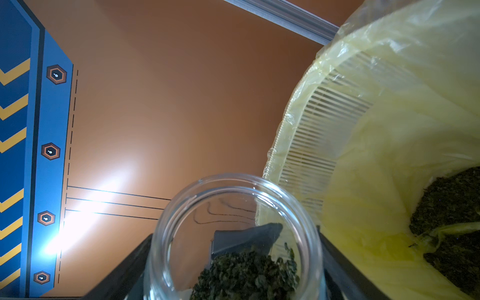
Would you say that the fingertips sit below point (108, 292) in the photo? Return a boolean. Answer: False.
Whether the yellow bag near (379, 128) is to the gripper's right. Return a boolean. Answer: True
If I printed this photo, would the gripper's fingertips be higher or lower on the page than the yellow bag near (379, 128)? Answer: The gripper's fingertips are lower in the photo.
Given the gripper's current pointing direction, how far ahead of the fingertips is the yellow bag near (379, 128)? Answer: Close to 0.155 metres.
